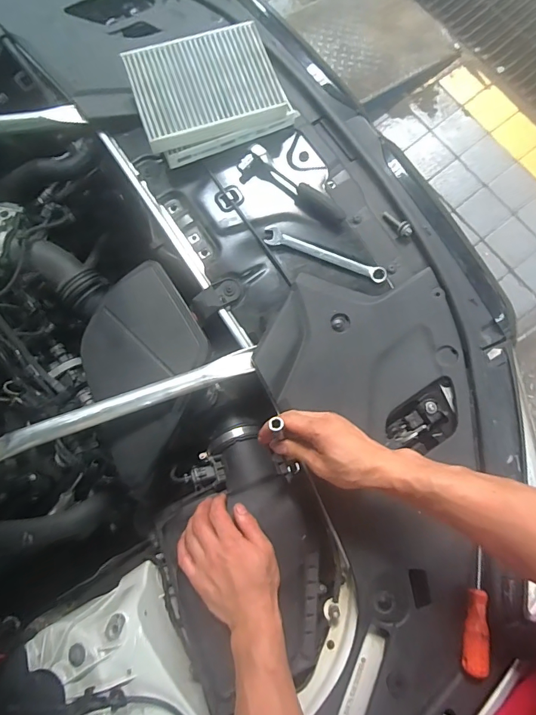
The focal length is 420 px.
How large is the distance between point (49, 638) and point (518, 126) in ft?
6.997

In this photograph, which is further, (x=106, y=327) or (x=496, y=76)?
(x=496, y=76)

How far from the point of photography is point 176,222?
2.308ft

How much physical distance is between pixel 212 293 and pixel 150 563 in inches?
17.03

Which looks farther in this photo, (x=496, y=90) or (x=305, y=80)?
(x=496, y=90)

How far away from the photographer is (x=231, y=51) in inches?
26.88

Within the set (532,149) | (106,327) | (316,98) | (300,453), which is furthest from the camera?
(532,149)

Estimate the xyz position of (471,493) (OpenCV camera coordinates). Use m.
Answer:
(0.211, 0.141, 0.436)

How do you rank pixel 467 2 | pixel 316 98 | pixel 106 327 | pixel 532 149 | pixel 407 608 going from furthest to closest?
pixel 467 2 > pixel 532 149 > pixel 316 98 > pixel 106 327 > pixel 407 608

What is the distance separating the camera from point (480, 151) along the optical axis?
5.362 feet

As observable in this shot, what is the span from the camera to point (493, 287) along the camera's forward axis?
2.253ft

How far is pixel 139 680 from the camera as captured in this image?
0.548m

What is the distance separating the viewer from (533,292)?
1527mm

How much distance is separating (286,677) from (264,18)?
102.8cm

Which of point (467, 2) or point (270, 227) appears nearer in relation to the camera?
point (270, 227)

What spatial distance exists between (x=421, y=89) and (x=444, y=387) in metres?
1.565

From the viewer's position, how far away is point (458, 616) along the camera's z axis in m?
0.559

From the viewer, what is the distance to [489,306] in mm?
675

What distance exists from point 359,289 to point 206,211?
28.0 centimetres

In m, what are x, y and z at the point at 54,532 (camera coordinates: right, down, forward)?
(-0.314, 0.257, 0.619)

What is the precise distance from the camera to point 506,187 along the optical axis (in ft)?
5.279

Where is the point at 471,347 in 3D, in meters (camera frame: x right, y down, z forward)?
(0.311, -0.016, 0.641)

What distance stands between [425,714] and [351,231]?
0.668 metres
